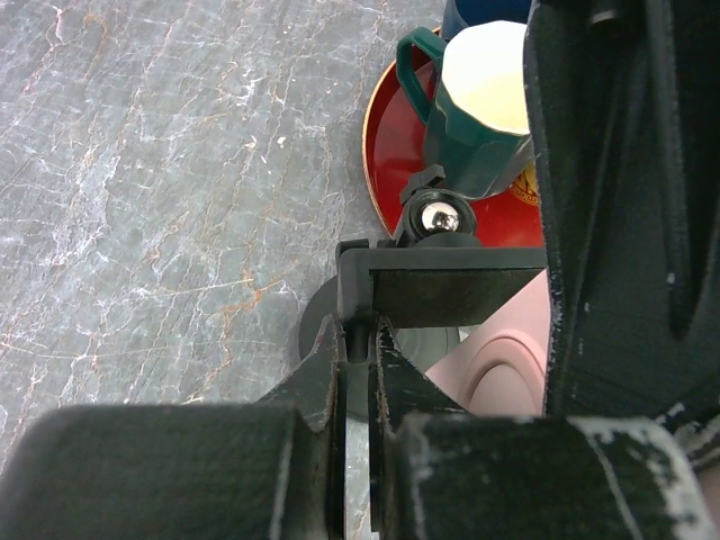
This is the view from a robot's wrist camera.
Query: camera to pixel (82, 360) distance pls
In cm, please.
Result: 30 centimeters from the camera.
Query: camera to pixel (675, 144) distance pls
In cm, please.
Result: 5 centimeters from the camera.
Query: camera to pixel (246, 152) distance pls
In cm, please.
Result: 36 centimeters from the camera.
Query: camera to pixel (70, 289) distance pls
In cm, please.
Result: 31 centimeters from the camera.
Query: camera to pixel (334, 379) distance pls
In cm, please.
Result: 9 centimeters from the camera.
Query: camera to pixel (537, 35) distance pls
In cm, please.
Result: 7 centimeters from the camera.
